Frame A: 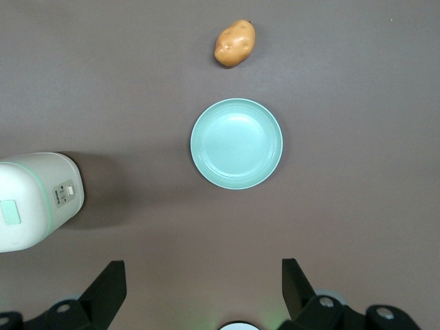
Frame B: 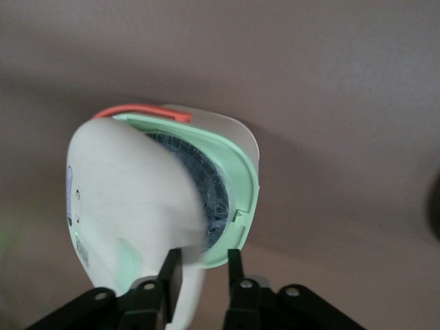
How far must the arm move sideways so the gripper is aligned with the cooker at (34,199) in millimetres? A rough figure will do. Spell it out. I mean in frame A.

Left by three hundred nineteen millimetres.

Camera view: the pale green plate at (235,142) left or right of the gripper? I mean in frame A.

Right.

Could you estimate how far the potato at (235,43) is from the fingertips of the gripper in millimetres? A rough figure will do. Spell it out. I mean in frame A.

Four hundred forty-nine millimetres.

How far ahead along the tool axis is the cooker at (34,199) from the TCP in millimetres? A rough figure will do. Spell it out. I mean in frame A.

Two hundred ninety-five millimetres.

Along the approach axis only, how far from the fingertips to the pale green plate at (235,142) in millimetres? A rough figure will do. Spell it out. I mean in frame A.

Four hundred forty millimetres.

